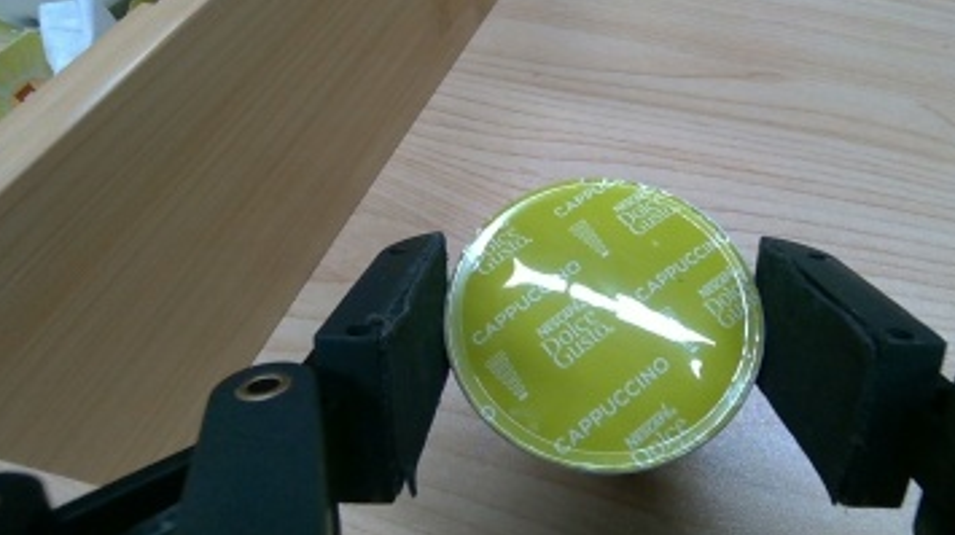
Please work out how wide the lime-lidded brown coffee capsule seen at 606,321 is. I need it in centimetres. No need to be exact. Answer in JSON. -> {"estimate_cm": 5}
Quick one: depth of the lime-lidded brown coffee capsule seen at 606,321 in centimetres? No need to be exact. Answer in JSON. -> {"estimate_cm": 9}
